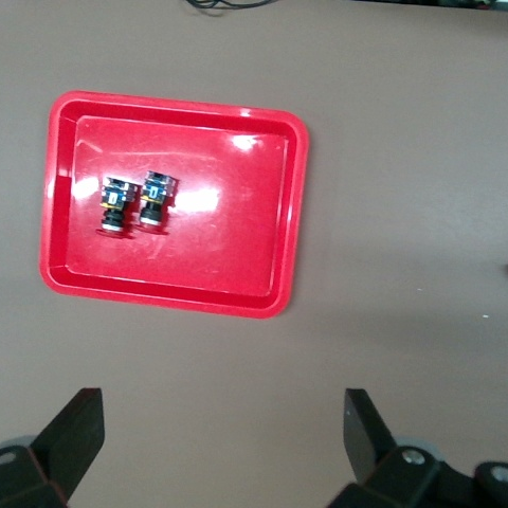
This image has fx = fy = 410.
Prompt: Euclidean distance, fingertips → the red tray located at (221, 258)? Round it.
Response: approximately 40 cm

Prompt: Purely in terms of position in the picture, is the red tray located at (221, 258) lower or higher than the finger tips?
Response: higher

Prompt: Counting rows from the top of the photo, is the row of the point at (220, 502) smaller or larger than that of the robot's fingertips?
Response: larger

